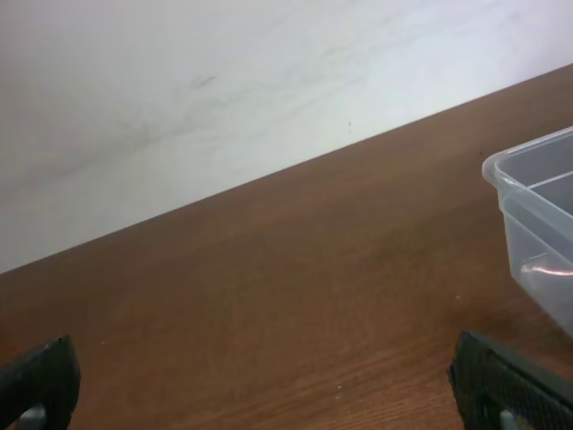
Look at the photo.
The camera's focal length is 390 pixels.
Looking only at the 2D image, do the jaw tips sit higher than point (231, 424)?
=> Yes.
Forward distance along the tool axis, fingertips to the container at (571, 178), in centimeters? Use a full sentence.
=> Ignoring sideways offset, the container at (571, 178) is ahead of the fingertips along the gripper's pointing direction by 19.2 centimeters.
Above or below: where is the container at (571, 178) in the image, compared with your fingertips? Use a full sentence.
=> The container at (571, 178) appears above the fingertips in the image.
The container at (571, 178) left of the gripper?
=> no
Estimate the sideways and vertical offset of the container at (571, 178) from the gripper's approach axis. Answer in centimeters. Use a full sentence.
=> The alignment correction needed for the container at (571, 178) in the gripper's own frame is 22.0 centimeters right and 2.6 centimeters down.
